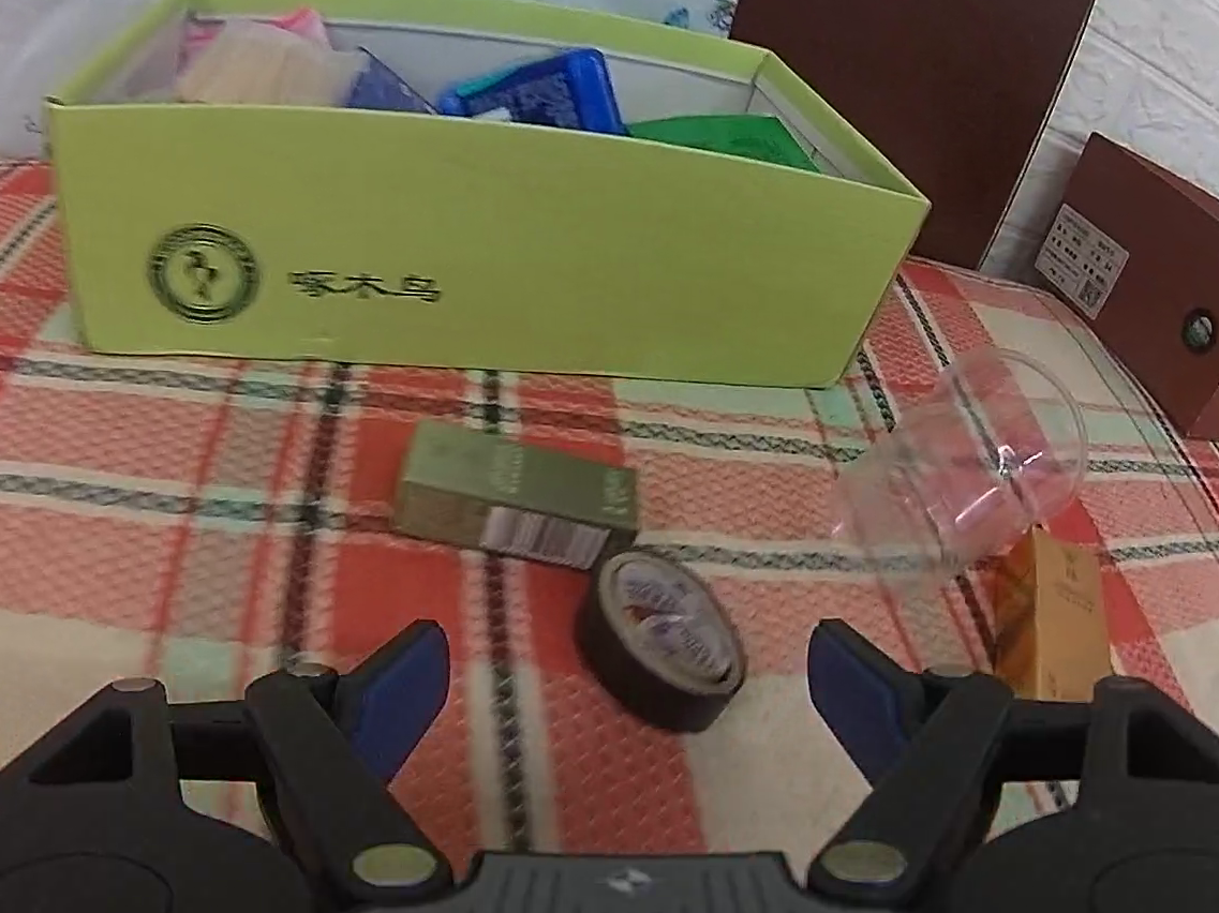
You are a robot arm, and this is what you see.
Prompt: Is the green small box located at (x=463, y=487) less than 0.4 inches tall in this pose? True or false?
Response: False.

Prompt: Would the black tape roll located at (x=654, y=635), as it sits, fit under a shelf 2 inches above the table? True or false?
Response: True.

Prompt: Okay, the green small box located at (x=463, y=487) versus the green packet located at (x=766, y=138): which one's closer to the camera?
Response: The green small box.

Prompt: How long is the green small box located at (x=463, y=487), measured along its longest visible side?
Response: 2.4 inches.

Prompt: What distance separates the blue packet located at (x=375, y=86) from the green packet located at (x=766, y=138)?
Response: 5.8 inches.

